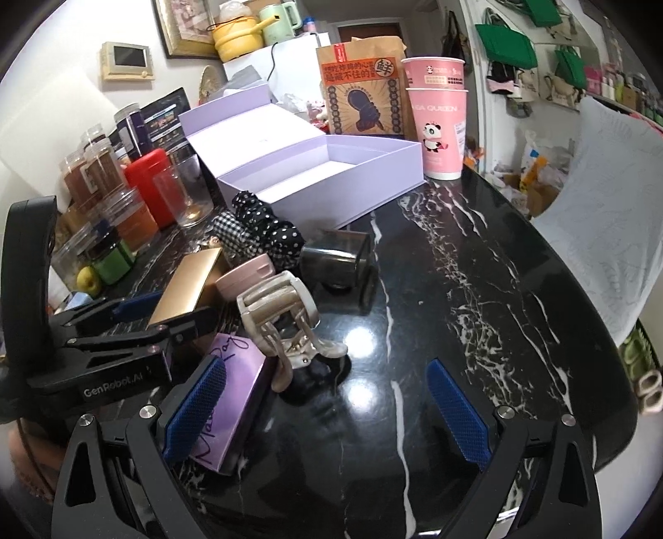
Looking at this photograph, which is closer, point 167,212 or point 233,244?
point 233,244

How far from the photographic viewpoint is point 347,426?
12.2 cm

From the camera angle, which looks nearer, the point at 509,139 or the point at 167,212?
the point at 167,212

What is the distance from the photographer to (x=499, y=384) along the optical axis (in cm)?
11.5

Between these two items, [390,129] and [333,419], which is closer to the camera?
[333,419]

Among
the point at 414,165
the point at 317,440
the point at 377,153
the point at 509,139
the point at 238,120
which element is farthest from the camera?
the point at 509,139

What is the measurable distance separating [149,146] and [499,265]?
0.573m

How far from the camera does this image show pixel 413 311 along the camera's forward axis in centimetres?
16.9

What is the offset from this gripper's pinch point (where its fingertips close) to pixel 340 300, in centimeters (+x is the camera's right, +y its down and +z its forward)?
(1.0, -2.3, 6.2)

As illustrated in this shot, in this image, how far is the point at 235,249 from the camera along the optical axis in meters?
0.227

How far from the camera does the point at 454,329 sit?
0.150 m

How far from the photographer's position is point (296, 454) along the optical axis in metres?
0.115

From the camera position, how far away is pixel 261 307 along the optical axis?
128 millimetres

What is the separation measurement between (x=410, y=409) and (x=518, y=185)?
227.9 centimetres

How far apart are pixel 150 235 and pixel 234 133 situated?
0.256 meters

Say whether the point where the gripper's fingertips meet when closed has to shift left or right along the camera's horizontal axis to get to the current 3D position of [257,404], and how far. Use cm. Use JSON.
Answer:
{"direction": "left", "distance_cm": 4.2}

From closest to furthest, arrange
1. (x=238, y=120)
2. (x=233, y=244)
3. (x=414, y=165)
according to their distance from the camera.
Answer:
1. (x=233, y=244)
2. (x=414, y=165)
3. (x=238, y=120)

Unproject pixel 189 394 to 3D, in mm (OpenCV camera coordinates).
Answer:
(-51, 41, 78)

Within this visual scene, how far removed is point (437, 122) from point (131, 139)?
1.692 ft

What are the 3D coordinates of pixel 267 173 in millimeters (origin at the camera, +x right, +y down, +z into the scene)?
(-102, -189, 404)

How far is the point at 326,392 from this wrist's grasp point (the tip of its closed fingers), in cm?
3.0

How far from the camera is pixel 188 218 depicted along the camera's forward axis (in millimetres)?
373

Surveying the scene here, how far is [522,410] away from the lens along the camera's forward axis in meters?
0.098

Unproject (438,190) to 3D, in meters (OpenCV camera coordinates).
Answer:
(0.144, -0.119, 0.293)

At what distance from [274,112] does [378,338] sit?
0.538 meters

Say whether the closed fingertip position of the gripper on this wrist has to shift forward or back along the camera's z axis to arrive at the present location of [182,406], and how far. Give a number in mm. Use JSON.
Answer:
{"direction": "back", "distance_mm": 58}

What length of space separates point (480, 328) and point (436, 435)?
0.252ft
